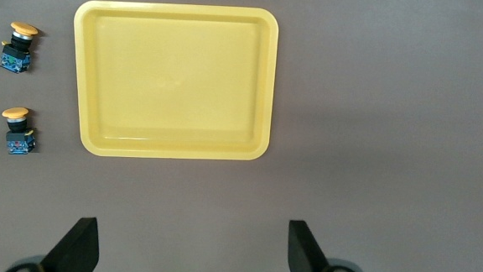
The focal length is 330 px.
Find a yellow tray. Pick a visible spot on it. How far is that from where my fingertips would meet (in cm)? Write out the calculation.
Where the fingertips would meet: at (197, 227), depth ≈ 16.4 cm
Yellow tray: at (174, 77), depth ≈ 57.2 cm
Ahead = object depth - fingertip depth = 57.2 - 16.4 = 40.8 cm
Right of the fingertips ≈ -6.6 cm
Down from the fingertips ≈ -11.4 cm
Total distance = √(ahead² + right² + down²) = √(40.8² + (-6.6)² + (-11.4)²) = 42.9 cm
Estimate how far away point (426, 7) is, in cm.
55.6
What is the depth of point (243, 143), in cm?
60.0
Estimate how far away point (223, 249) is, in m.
0.658
